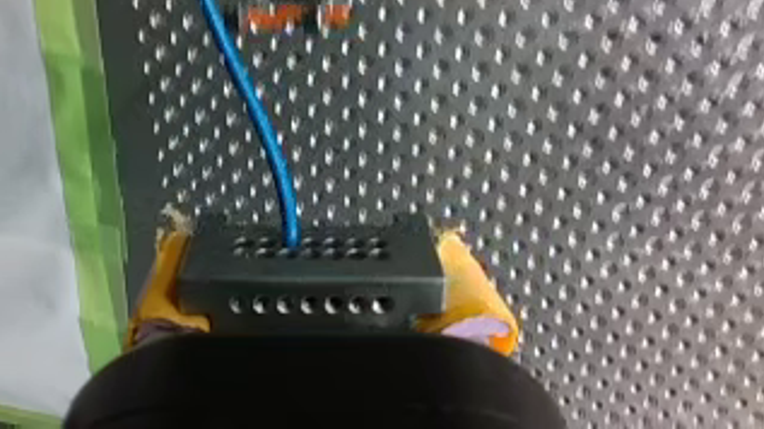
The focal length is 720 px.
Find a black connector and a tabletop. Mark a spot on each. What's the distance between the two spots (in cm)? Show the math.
Black connector: pixel (309, 261), depth: about 12.2 cm
Tabletop: pixel (569, 92), depth: about 37.3 cm
Difference across the image: about 14.6 cm
Depth difference = 37.3 - 12.2 = 25.1 cm
Distance = sqrt(difference across the image^2 + depth difference^2) = sqrt(14.6^2 + 25.1^2) = 29.0 cm
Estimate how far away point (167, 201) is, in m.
0.476
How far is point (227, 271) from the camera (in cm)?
12.0
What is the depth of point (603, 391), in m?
0.465
